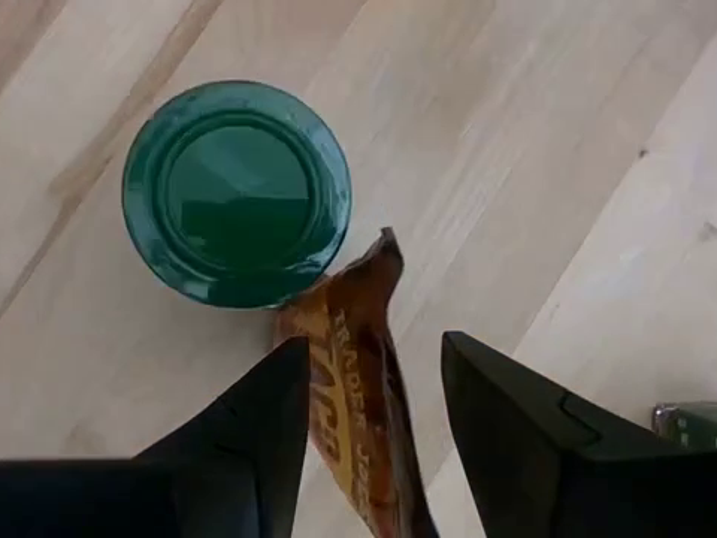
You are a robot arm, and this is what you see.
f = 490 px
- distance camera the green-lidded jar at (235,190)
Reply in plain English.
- Measured from the camera, the green-lidded jar at (235,190) is 92 millimetres away.
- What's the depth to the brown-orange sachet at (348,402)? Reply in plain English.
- The distance from the camera to the brown-orange sachet at (348,402) comes out to 111 millimetres.
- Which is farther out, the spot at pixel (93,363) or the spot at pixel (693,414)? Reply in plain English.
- Checking the spot at pixel (93,363) against the spot at pixel (693,414), the farther from the camera turns out to be the spot at pixel (693,414).
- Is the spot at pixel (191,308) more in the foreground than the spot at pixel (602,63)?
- yes
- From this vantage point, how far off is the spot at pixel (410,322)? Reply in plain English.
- The distance from the camera to the spot at pixel (410,322) is 212 millimetres.
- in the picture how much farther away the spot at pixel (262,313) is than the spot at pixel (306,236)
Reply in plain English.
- In this image, the spot at pixel (262,313) is behind the spot at pixel (306,236) by roughly 103 millimetres.
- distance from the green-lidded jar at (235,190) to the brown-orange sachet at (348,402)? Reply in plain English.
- Between the green-lidded jar at (235,190) and the brown-orange sachet at (348,402), the distance is 54 millimetres.
